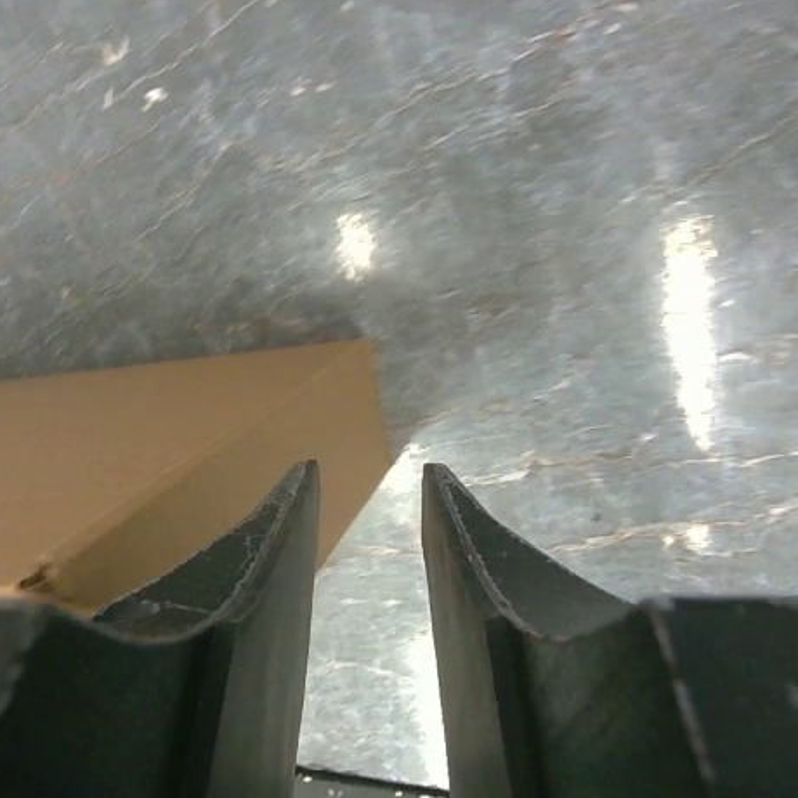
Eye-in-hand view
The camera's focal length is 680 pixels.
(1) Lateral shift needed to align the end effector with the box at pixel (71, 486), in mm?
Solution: 72 millimetres left
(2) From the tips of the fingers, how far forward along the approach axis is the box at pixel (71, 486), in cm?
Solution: 0.6 centimetres
